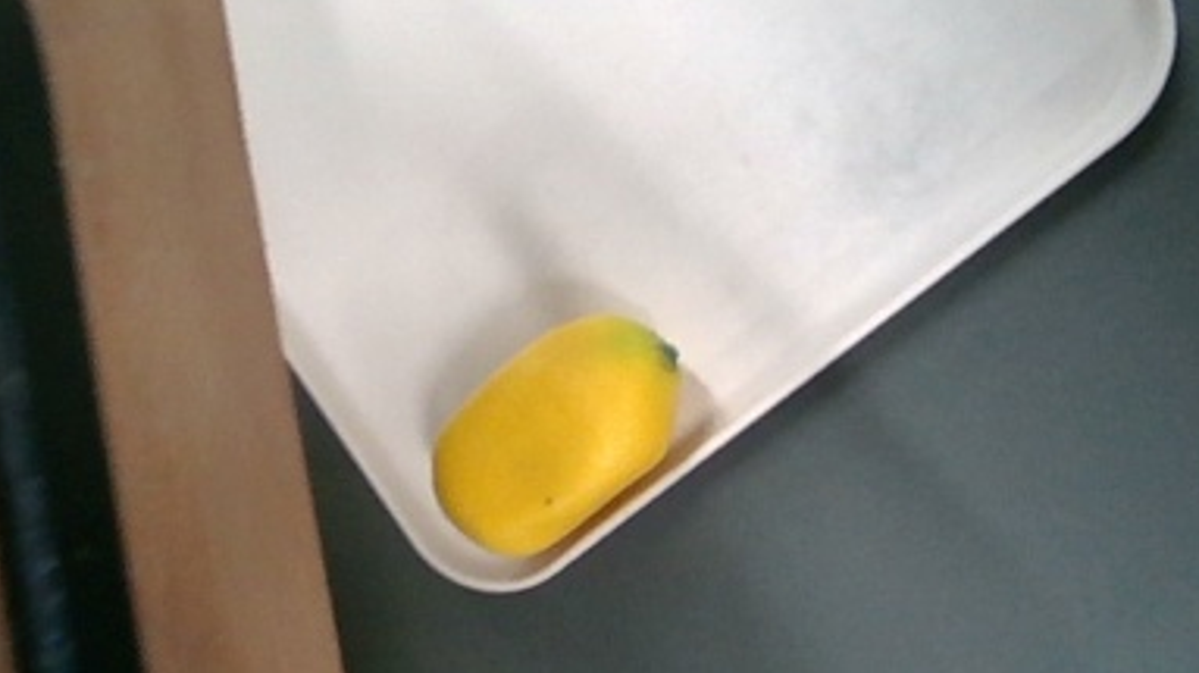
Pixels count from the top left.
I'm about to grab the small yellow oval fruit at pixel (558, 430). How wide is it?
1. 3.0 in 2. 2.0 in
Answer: 2
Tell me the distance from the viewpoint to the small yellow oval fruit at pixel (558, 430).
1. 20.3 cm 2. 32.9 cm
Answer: 2
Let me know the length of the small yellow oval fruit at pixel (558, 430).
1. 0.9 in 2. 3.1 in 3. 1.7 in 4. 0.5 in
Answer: 2
